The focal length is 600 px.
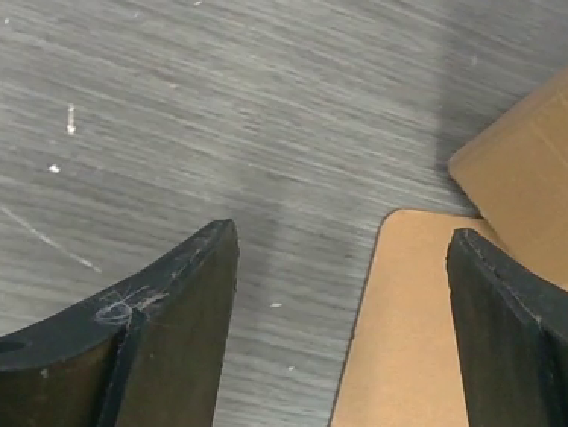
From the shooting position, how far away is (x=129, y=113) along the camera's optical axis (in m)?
0.21

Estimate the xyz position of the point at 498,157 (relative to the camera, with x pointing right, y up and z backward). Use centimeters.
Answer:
(7.5, 1.9, -20.1)

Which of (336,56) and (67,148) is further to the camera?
(336,56)

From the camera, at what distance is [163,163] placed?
0.694 ft

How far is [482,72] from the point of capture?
24.5cm

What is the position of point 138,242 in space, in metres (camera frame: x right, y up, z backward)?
(-0.048, -0.009, -0.206)

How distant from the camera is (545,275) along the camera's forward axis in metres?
0.22

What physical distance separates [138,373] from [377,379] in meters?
0.15

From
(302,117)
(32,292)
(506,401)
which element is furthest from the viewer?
(302,117)

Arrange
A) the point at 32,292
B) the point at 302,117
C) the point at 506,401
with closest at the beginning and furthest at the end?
the point at 506,401 < the point at 32,292 < the point at 302,117

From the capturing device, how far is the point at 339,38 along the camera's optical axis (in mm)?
233

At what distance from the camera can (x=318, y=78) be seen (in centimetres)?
22.8

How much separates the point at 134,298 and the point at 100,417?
0.094 feet

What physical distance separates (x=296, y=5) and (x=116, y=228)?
0.11 metres

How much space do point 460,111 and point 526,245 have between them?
0.06 metres

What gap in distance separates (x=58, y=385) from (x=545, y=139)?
0.16m

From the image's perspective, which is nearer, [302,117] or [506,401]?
[506,401]

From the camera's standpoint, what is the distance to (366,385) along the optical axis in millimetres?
215

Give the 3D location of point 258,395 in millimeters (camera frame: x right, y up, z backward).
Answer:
(-8, -61, -207)

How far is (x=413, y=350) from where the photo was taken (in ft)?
0.72

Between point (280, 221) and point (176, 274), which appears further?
point (280, 221)

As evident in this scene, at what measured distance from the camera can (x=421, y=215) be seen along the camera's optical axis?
22.9 cm

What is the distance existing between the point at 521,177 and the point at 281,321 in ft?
0.32
